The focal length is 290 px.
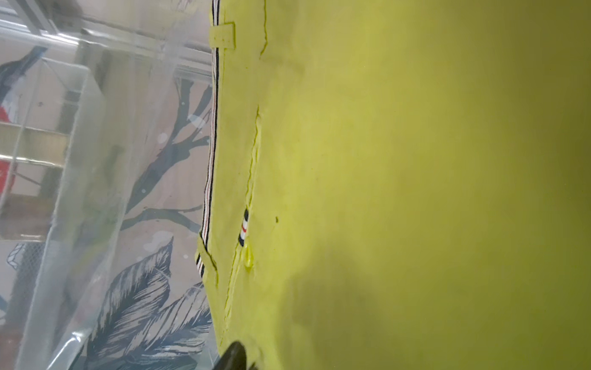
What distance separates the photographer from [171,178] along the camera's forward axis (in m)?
0.509

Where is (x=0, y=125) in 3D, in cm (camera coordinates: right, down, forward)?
(-34.4, -6.4, 35.7)

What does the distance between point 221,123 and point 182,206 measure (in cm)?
34.6

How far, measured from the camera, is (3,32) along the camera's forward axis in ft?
1.551

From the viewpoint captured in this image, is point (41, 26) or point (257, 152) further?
point (41, 26)

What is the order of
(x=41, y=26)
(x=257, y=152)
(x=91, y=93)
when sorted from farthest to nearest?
(x=41, y=26) → (x=91, y=93) → (x=257, y=152)

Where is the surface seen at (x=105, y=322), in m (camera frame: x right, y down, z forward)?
(-0.282, 0.192, 0.441)

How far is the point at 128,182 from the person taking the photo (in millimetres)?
489

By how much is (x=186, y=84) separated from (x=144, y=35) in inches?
3.68

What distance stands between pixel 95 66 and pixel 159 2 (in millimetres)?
140

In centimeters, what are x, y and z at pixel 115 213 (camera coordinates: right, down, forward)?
(-28.6, 4.4, 47.5)

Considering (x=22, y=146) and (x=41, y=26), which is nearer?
(x=22, y=146)

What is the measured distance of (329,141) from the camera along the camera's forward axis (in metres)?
0.082

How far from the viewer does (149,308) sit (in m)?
0.459

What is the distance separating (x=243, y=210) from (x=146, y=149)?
41.7cm

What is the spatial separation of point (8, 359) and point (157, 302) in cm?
17.0

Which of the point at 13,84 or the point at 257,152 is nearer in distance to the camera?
the point at 257,152

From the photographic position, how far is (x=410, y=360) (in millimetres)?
78

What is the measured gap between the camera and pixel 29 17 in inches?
17.12

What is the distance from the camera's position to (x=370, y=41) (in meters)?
0.067

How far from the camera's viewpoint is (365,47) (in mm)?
69

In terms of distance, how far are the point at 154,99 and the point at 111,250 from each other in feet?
0.813

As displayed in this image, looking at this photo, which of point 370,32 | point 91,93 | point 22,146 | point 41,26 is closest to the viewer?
point 370,32
